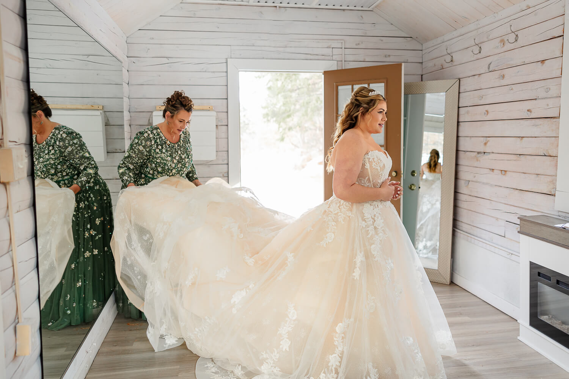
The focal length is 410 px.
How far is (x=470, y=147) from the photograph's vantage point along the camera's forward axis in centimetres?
390

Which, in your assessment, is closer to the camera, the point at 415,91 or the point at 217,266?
the point at 217,266

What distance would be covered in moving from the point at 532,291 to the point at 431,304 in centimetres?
84

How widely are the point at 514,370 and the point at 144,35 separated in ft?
13.7

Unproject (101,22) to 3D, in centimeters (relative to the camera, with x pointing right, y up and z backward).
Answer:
(-139, 127, -313)

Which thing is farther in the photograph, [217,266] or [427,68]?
[427,68]

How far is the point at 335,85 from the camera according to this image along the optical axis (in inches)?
168

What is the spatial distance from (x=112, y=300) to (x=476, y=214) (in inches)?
129

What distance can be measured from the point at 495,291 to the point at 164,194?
287cm

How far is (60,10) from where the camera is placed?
213 centimetres

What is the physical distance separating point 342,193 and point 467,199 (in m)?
2.12

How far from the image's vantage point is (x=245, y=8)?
422cm

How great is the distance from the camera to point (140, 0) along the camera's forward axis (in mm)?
3453

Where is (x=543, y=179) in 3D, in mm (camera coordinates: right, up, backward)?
(1892, 76, -3010)

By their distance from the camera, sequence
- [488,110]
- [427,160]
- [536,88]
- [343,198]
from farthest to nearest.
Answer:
[427,160]
[488,110]
[536,88]
[343,198]

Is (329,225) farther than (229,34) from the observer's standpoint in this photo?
No

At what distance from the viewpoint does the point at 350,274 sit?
233cm

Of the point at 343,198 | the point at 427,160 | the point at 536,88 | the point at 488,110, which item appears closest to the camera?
the point at 343,198

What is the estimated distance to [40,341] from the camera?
1818mm

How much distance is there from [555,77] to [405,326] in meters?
2.05

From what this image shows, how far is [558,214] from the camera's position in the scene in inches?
114

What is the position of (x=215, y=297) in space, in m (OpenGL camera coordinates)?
(-0.42, -0.66, -2.50)

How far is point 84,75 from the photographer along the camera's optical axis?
239 cm
